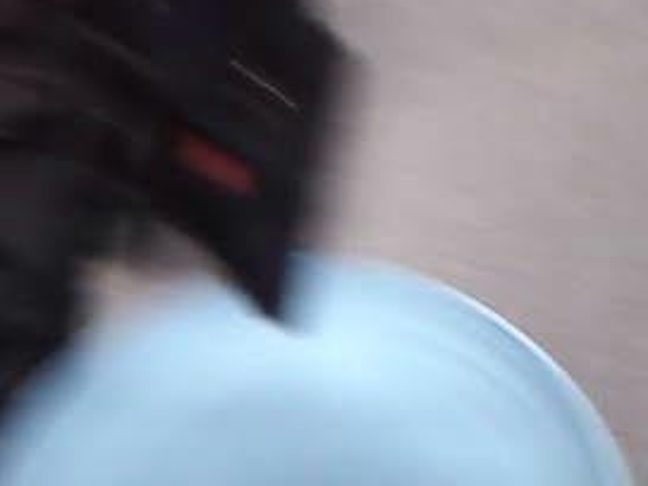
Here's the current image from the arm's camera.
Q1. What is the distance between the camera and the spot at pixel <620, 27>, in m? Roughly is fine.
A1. 0.37 m

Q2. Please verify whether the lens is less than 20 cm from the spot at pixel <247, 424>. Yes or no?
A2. No

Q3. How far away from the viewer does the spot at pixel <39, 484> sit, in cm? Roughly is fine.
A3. 38 cm

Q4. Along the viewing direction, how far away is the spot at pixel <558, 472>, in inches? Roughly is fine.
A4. 13 in

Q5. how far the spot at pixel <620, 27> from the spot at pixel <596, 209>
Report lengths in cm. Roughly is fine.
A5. 6 cm

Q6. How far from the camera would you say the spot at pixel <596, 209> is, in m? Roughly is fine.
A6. 0.35 m

